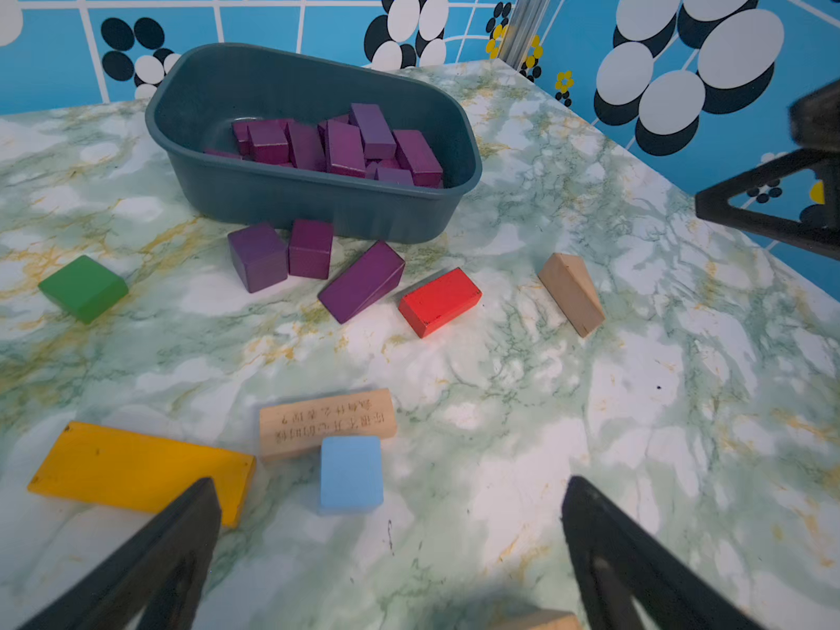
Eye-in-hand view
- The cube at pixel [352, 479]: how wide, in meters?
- 0.031 m
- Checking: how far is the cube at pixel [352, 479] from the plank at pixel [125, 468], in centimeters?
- 10.7 cm
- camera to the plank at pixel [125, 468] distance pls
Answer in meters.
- 0.166 m
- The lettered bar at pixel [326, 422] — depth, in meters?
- 0.199 m
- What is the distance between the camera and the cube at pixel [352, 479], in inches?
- 6.8 in
